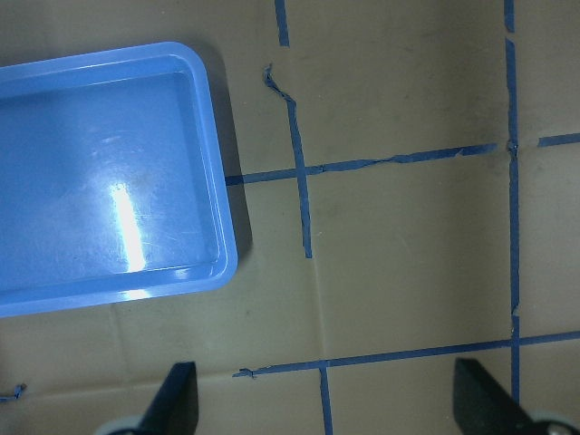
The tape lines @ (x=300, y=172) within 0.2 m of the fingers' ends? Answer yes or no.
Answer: No
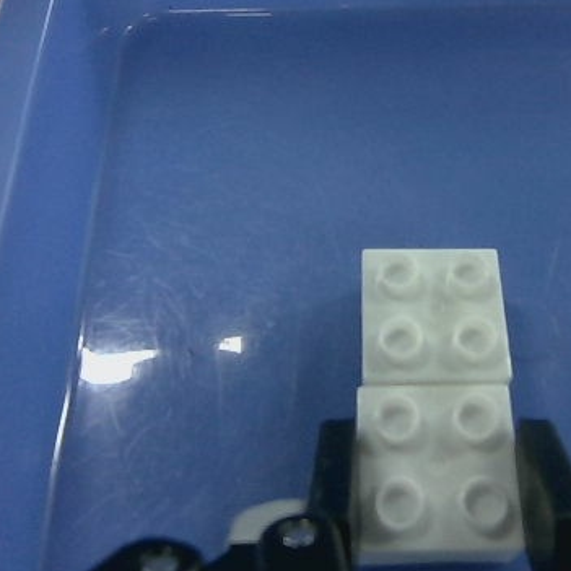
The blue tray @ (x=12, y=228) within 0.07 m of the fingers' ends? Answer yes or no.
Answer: No
